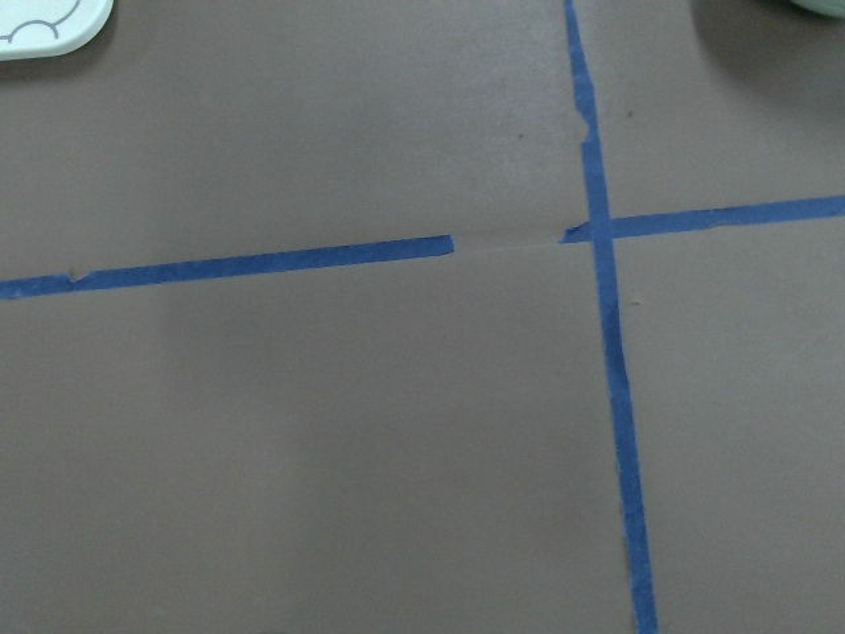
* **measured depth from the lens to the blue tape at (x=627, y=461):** 0.284 metres.
